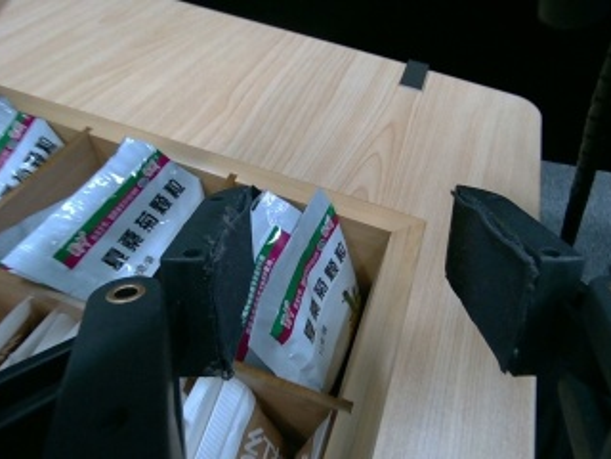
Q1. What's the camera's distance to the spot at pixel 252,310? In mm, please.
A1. approx. 136 mm

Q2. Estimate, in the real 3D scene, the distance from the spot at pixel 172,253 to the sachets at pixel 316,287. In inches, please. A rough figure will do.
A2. approx. 3 in

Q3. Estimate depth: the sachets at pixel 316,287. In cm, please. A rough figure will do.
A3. approx. 15 cm

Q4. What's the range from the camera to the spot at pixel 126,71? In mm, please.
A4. approx. 344 mm

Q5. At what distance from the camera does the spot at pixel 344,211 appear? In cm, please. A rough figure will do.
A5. approx. 16 cm

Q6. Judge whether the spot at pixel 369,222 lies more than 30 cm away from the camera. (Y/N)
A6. N

